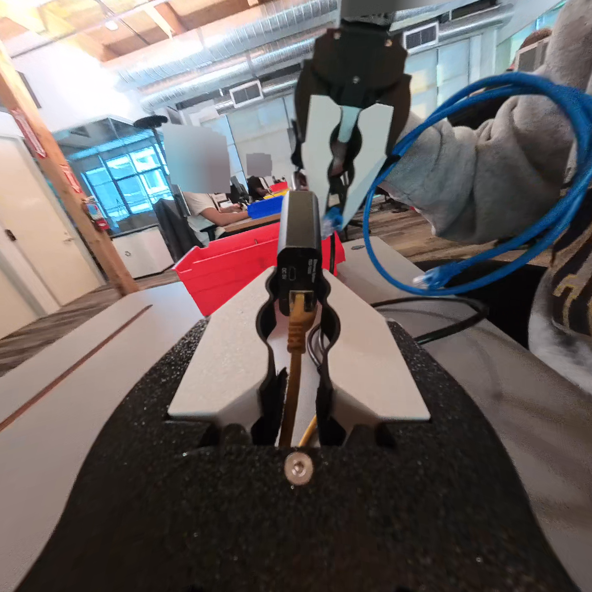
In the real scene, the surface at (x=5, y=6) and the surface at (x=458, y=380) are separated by 4445mm, point to point.
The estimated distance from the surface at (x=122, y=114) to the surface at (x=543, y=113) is 5587mm.
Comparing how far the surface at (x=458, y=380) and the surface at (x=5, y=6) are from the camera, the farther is the surface at (x=5, y=6).
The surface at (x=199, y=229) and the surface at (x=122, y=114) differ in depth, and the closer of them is the surface at (x=199, y=229).
